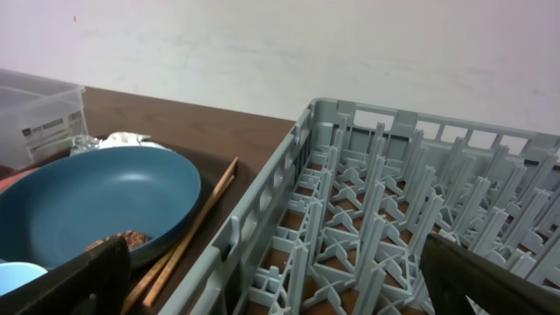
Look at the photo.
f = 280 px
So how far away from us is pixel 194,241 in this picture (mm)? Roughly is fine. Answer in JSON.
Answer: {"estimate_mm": 314}
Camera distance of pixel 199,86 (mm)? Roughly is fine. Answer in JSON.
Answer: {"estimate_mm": 659}
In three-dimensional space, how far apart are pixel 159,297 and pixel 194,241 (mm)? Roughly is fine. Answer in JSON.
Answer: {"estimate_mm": 68}
